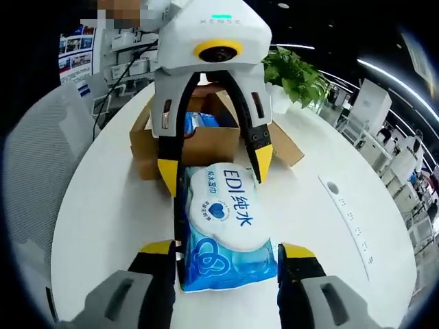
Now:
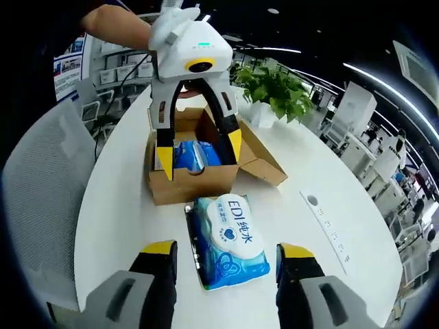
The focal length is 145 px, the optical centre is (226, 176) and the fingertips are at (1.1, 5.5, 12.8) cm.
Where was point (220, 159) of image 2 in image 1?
[220, 126]
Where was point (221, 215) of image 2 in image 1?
[209, 185]
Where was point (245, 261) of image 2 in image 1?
[239, 255]
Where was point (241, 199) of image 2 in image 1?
[242, 170]
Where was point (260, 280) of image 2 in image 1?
[264, 285]
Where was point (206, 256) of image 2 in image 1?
[187, 244]
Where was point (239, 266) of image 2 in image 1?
[227, 263]
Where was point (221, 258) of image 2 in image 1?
[200, 247]
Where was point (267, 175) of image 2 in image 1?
[279, 150]
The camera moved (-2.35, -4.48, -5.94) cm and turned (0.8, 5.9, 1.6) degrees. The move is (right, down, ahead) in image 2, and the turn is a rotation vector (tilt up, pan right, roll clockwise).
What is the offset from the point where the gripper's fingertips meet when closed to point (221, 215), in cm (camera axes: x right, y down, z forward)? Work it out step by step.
Match in image 1: (209, 185)
Lens distortion: small
Without the rotation = (209, 185) rotated by (-0.8, -5.9, -1.6) degrees = (194, 188)
Parallax in x = 194 - 221 = -27 px
Pixels from centre = 194 - 226 = -32 px
Depth = (focal length * move right - pixels from centre * move ahead) / parallax = (145 * (-2.35) - (-32) * (-5.94)) / (-27) = (-340.75 - 190.08) / (-27) = -530.83 / (-27) = 19.7 cm
Right of the camera ≈ -0.8 cm
Down from the camera ≈ 5.4 cm
From the fingertips = (right, down, depth) - fingertips = (-0.8, 5.4, 19.7) - (1.1, 5.5, 12.8) = (-1.9, -0.1, 6.9) cm
Between the fingers? no
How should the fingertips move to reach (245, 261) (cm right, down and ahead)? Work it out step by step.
Match in image 1: (239, 255)
Lens distortion: too large to triangulate
Estimated depth ≈ 16.5 cm
Right of the camera ≈ 2.5 cm
Down from the camera ≈ 11.1 cm
From the fingertips = (right, down, depth) - fingertips = (2.5, 11.1, 16.5) - (1.1, 5.5, 12.8) = (1.4, 5.6, 3.7) cm
Between the fingers? no
